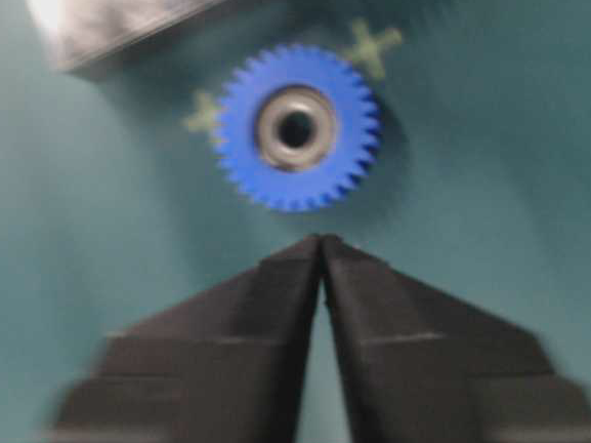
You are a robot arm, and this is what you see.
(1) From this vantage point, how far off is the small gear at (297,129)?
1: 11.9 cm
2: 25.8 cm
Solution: 2
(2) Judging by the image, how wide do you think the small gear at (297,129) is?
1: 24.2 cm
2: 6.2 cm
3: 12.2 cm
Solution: 2
